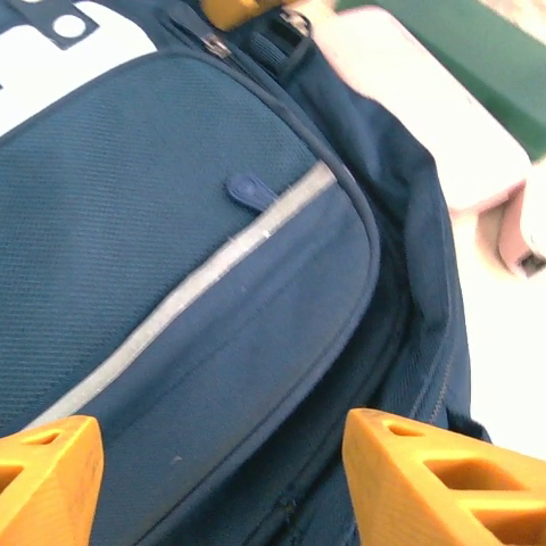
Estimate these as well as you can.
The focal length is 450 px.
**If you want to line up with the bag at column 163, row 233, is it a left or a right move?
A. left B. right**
A.

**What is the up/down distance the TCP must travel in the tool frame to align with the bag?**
7 mm up

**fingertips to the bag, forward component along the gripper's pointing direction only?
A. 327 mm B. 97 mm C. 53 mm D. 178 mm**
B.

